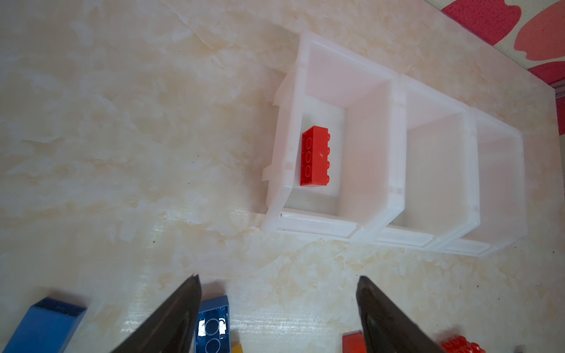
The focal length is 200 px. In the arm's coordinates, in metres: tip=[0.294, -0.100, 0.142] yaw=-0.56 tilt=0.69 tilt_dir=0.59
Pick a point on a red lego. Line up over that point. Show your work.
Red lego: pixel (315, 164)
Spot straight below the gripper: (238, 241)
Error right in the picture ≈ 0.078 m
Error up in the picture ≈ 0.079 m
Picture right, in the arm's axes = (cos(yaw), sin(yaw)) = (cos(-0.56), sin(-0.56)) = (0.847, -0.531)
Picture up, in the arm's axes = (-sin(yaw), cos(yaw)) = (0.531, 0.847)
Move = error right × picture right + error up × picture up = 0.078 × (0.847, -0.531) + 0.079 × (0.531, 0.847) = (0.108, 0.025) m
Goal = tip + move = (0.294, -0.100) + (0.108, 0.025) = (0.402, -0.075) m
Length of the move = √(0.108² + 0.025²) = 0.111 m
Lined up to begin with (within 0.02 m)? 0.111 ≥ 0.02, so no
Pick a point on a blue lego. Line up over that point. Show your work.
Blue lego: pixel (212, 341)
Spot straight below the gripper: (238, 241)
Error right in the picture ≈ -0.024 m
Error up in the picture ≈ -0.078 m
Picture right, in the arm's axes = (cos(yaw), sin(yaw)) = (cos(-0.56), sin(-0.56)) = (0.847, -0.531)
Picture up, in the arm's axes = (-sin(yaw), cos(yaw)) = (0.531, 0.847)
Move = error right × picture right + error up × picture up = -0.024 × (0.847, -0.531) + (-0.078) × (0.531, 0.847) = (-0.062, -0.053) m
Goal = tip + move = (0.294, -0.100) + (-0.062, -0.053) = (0.232, -0.153) m
Length of the move = √((-0.062)² + (-0.053)²) = 0.082 m
Lined up to begin with (within 0.02 m)? 0.082 ≥ 0.02, so no
